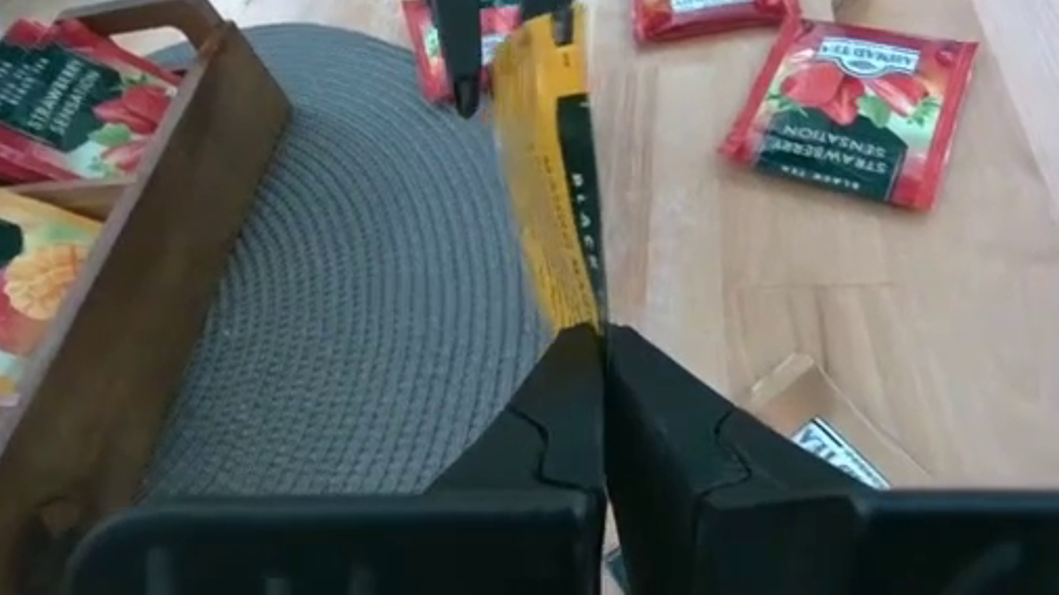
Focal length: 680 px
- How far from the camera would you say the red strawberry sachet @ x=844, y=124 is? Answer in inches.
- around 8.8 inches
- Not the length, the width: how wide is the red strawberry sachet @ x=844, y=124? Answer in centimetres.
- around 6.4 centimetres
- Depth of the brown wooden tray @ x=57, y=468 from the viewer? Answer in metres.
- around 0.192 metres
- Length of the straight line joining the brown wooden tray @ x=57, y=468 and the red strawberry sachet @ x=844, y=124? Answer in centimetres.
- around 26.3 centimetres
